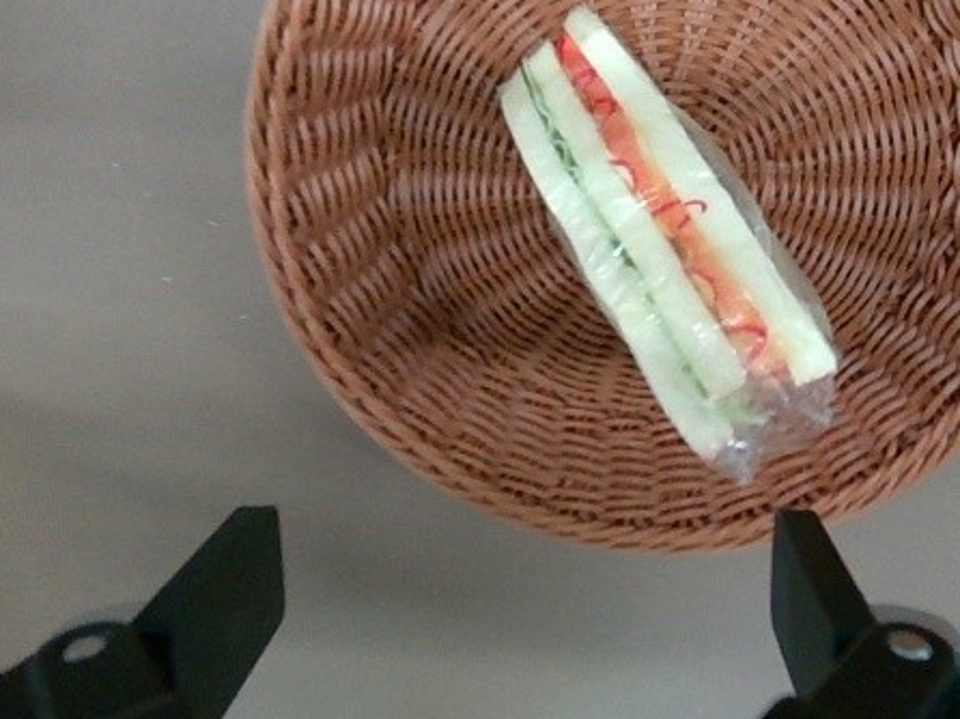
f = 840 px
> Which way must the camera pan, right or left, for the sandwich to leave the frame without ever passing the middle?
left
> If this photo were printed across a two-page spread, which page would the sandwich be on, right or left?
right
